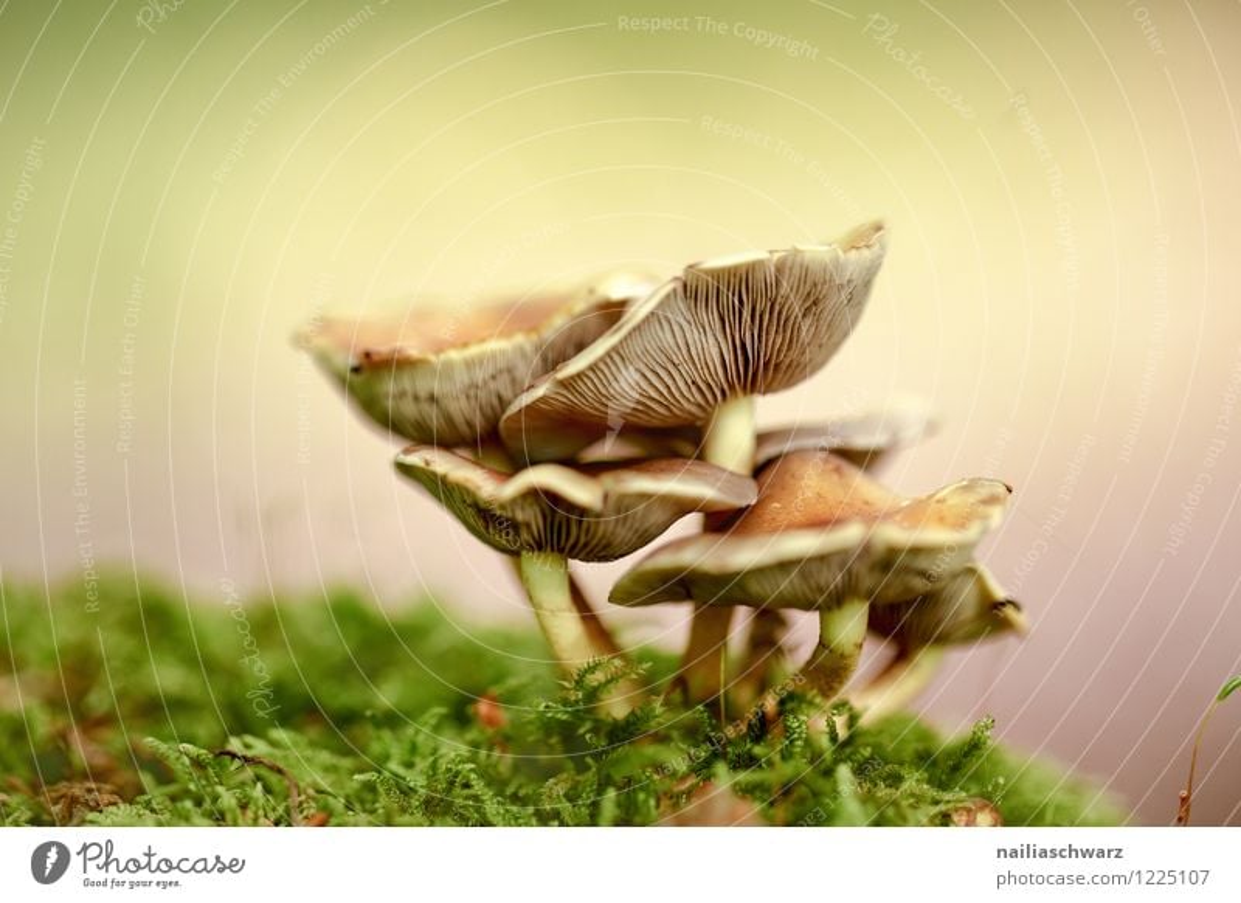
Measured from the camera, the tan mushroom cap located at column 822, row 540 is 0.16 m away.
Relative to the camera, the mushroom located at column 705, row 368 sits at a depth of 0.17 m.
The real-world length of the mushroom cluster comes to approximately 0.08 m.
